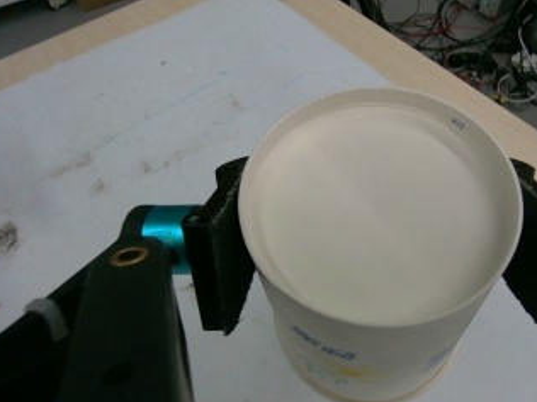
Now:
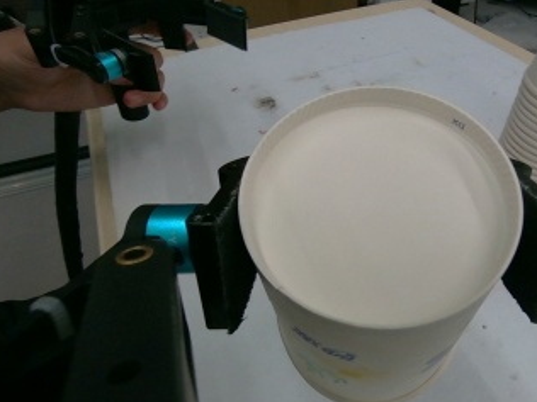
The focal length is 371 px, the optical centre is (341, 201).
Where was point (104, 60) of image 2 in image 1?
out of view
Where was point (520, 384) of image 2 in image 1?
out of view
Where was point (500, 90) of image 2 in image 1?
hidden
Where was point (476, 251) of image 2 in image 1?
moved
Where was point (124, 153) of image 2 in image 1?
out of view
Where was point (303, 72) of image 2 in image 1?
[68, 154]
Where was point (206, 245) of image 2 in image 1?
on the gripper
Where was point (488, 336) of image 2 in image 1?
out of view
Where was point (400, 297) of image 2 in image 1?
moved
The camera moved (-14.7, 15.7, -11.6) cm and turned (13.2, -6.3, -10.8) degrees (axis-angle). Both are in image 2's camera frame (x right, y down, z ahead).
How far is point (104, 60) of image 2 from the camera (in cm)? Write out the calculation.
In image 1: out of view, so can't triangulate
Estimated depth ~ 20.3 cm
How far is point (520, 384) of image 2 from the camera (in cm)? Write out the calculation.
In image 1: out of view, so can't triangulate
Estimated depth ~ 20.9 cm
